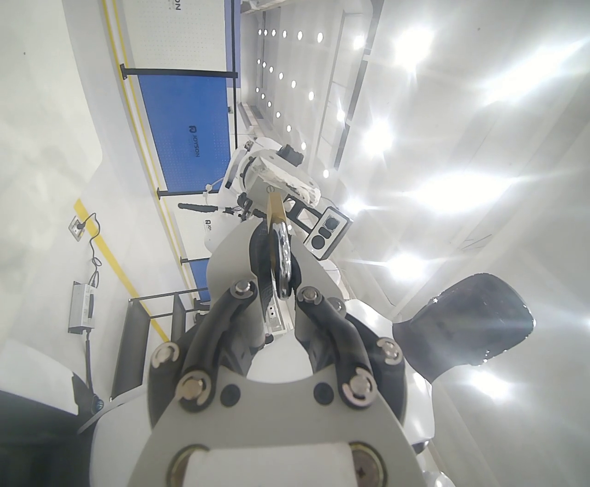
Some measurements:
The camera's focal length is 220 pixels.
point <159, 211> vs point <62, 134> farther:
point <159, 211>
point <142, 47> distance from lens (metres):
2.03
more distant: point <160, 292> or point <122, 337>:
point <160, 292>
